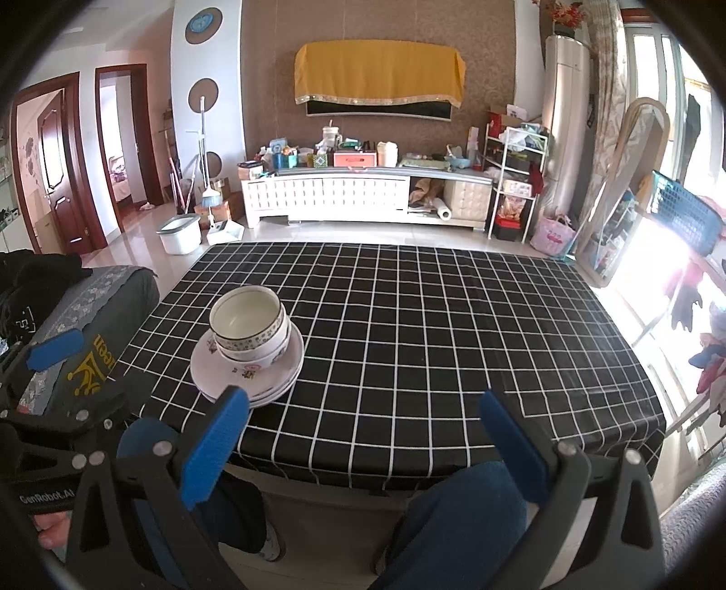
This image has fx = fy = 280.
| camera-to-point at (401,160) distance | 1.72 metres. |
| camera-to-point at (232,106) distance | 1.57 metres. |
| camera-to-plates at (247,374) distance | 0.38 metres. |
